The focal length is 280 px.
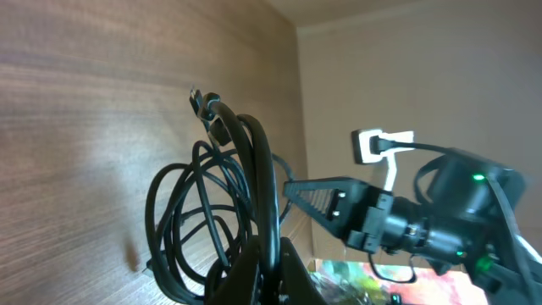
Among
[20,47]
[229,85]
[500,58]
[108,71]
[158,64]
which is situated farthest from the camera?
[500,58]

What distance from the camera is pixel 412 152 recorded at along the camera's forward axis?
2.633 ft

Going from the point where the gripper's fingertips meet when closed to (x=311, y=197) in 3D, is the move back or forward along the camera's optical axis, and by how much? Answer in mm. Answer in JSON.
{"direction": "forward", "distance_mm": 206}

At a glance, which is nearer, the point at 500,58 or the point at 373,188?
the point at 373,188

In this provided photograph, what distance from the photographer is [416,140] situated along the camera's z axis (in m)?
0.792

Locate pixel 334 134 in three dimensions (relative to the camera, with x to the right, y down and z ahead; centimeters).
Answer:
(20.1, -6.1, 88.7)

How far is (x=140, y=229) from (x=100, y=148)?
0.107 m

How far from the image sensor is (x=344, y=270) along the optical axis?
2442 millimetres

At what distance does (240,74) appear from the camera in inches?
21.67

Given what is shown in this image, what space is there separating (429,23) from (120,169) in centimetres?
82.3

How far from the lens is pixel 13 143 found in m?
0.222

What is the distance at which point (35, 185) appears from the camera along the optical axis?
9.19 inches

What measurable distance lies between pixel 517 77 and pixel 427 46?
224 mm

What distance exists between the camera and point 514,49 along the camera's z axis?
67.4cm

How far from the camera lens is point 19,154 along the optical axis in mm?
225

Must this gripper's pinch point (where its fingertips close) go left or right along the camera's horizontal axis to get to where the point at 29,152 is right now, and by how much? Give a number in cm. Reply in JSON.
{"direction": "left", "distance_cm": 20.5}

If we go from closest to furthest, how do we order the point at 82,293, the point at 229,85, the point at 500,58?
1. the point at 82,293
2. the point at 229,85
3. the point at 500,58

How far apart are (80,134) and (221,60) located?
28.6 cm

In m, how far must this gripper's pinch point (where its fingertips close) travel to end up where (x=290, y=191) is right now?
0.212

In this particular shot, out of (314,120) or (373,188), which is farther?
(314,120)

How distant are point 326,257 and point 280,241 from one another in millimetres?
956

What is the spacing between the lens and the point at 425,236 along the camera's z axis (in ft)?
0.934

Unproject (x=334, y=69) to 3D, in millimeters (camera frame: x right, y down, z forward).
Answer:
(195, -261, 858)

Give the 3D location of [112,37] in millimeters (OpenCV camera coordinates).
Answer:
(-177, -129, 303)

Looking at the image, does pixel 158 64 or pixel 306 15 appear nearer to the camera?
pixel 158 64

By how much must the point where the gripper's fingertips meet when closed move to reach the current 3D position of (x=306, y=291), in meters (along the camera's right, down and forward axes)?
(0.008, -0.004, -0.036)

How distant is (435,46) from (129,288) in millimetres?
865
